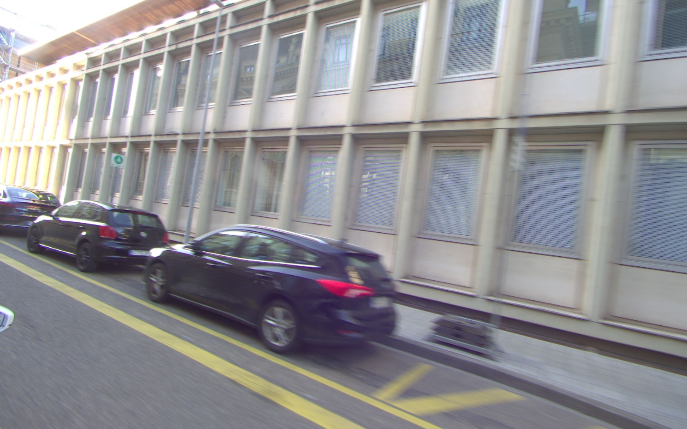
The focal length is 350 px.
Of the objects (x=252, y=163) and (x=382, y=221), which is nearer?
(x=382, y=221)

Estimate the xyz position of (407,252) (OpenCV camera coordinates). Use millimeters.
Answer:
(1516, 654, 8564)

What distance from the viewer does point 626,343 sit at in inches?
240

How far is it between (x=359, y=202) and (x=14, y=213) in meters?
9.92

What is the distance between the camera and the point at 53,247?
26.3 ft

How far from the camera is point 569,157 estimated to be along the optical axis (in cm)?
714

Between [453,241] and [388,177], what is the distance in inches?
92.2

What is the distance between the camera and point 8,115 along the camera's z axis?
2526 centimetres

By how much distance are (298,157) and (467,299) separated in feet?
20.5

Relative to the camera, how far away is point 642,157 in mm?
6552

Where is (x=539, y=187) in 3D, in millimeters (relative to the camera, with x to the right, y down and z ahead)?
(4047, -734, 7345)

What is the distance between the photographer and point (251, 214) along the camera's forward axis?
460 inches

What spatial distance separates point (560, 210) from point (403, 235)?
10.8 feet

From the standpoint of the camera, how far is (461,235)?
26.5 ft

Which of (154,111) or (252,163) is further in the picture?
(154,111)

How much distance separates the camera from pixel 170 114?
48.5ft

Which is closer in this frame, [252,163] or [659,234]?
[659,234]

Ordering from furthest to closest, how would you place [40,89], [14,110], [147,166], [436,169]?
[14,110] > [40,89] > [147,166] > [436,169]

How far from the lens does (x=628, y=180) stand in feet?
21.5

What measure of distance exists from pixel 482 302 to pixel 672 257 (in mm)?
3267

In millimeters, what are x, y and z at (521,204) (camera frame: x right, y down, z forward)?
(3774, -410, 7560)

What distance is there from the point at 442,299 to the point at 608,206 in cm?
353

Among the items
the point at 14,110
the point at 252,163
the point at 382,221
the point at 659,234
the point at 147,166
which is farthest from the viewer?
the point at 14,110
